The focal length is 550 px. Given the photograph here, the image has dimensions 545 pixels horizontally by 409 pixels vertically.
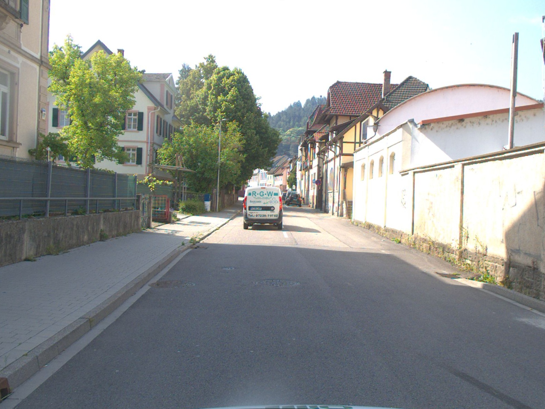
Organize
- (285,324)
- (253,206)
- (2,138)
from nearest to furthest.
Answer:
(285,324)
(2,138)
(253,206)

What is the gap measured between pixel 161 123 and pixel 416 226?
4312 centimetres

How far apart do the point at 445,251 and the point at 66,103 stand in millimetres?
37172

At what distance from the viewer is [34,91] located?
18316mm

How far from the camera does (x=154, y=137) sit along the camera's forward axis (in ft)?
176

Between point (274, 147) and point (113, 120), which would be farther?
point (274, 147)

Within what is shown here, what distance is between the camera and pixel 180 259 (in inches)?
513

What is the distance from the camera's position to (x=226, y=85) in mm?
54635

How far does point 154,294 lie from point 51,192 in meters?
4.64

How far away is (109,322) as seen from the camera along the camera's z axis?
668cm

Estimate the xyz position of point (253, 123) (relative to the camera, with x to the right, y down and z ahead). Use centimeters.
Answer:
(-190, -776, 5531)

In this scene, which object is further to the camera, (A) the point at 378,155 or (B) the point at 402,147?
(A) the point at 378,155

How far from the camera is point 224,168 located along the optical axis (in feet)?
132

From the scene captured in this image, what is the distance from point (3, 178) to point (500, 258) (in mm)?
9520

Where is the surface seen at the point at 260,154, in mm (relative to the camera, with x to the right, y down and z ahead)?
(-1150, -4733, 54382)

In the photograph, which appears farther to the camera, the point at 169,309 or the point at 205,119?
the point at 205,119

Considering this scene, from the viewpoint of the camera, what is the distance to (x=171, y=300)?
26.4 feet

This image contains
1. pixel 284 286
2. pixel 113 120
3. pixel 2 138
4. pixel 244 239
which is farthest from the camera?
pixel 113 120

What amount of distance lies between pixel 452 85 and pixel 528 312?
24.3 metres

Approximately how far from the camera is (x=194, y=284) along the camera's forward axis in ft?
31.4

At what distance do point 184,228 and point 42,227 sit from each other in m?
11.7

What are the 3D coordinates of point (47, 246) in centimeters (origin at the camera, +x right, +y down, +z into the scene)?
(-458, 82, 1125)

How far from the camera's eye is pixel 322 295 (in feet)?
28.5
